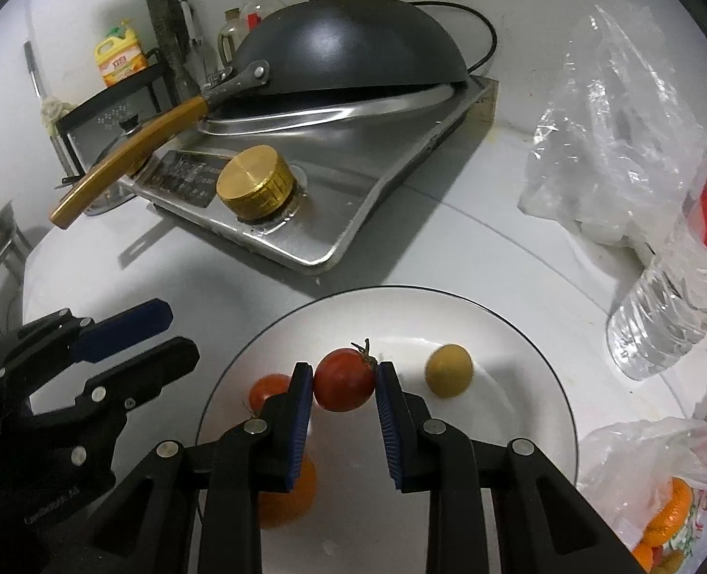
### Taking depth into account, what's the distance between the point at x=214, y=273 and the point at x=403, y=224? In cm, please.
16.0

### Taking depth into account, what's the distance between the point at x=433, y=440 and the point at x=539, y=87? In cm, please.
48.9

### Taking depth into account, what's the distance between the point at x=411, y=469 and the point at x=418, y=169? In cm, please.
29.0

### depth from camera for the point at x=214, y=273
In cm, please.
22.3

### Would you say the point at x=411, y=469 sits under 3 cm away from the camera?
no

